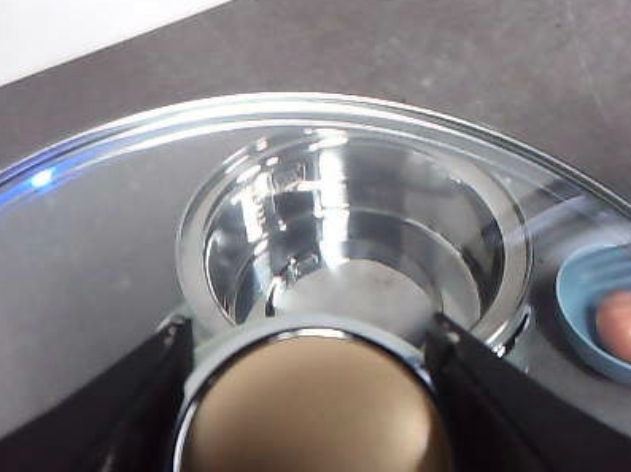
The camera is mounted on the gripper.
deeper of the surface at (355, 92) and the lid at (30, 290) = The surface at (355, 92)
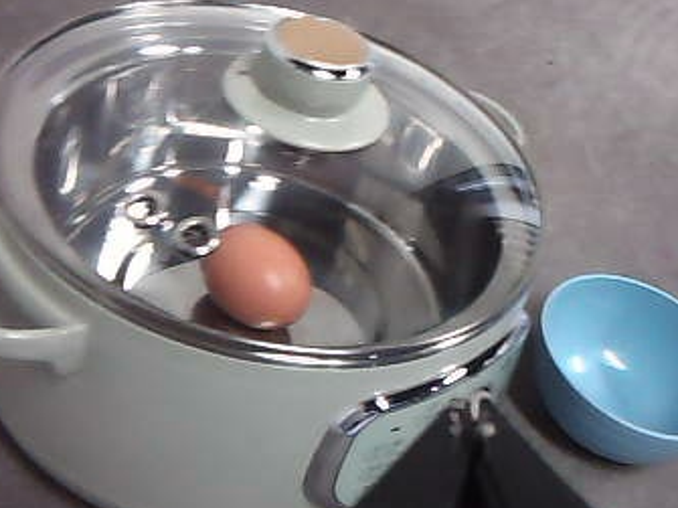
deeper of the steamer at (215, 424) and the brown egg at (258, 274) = The brown egg
